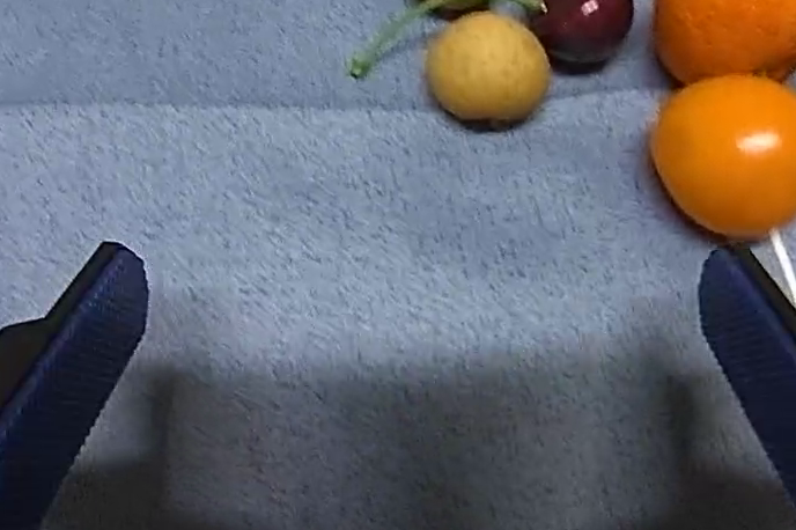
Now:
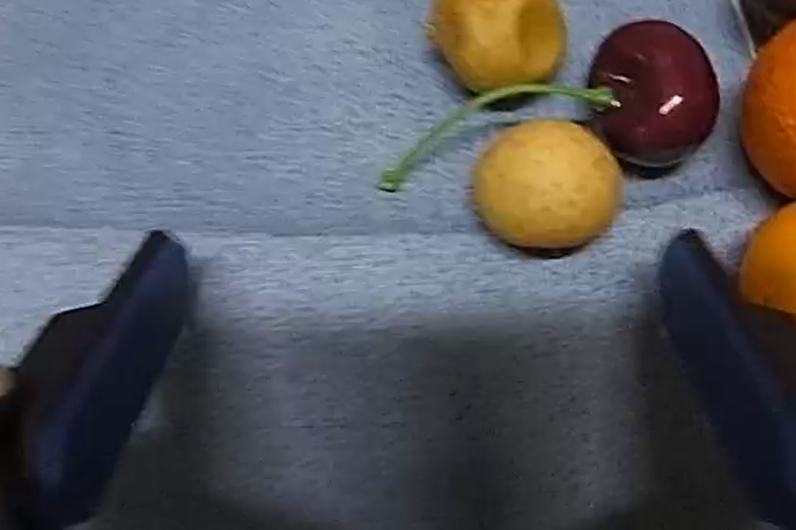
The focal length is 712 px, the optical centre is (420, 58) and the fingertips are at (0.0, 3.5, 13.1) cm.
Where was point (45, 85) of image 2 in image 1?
out of view
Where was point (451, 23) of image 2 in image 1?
out of view
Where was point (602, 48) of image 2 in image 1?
out of view
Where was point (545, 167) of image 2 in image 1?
[482, 41]
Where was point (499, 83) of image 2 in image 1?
out of view
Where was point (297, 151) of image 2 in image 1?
[282, 46]
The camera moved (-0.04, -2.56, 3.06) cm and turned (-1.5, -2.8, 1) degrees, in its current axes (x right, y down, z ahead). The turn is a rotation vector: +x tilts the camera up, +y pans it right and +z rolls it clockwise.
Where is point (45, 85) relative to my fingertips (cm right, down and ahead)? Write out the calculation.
Match in image 1: out of view, so can't triangulate
Estimated depth ~ 14.8 cm
Right of the camera ~ -8.7 cm
Down from the camera ~ 0.6 cm
From the fingertips = (right, down, depth) - fingertips = (-8.7, 0.6, 14.8) - (0.0, 3.5, 13.1) = (-8.7, -2.9, 1.7) cm
Between the fingers? no
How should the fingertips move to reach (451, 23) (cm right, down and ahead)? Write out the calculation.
Match in image 1: out of view, so can't triangulate
Estimated depth ~ 14.1 cm
Right of the camera = (x - centre x) * depth / focal length = (451 - 420) * 14.1 / 712 = 0.6 cm
Down from the camera = (y - centre y) * depth / focal length = (23 - 58) * 14.1 / 712 = -0.7 cm
From the fingertips = (right, down, depth) - fingertips = (0.6, -0.7, 14.1) - (0.0, 3.5, 13.1) = (0.6, -4.2, 1.0) cm
Between the fingers? no
